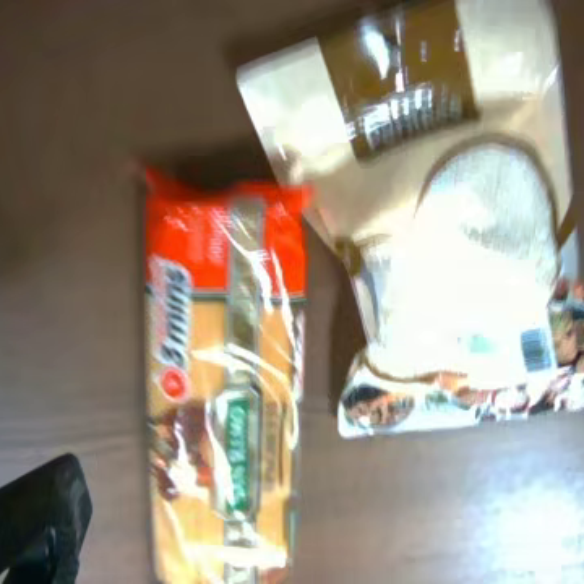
How far does the pouch at pixel [468, 244] lie from the point of view of this shot?
The pouch at pixel [468, 244] sits about 0.276 m away.

distance left right from fingers to the pouch at pixel [468, 244]?
It comes to 0.061 m to the right.

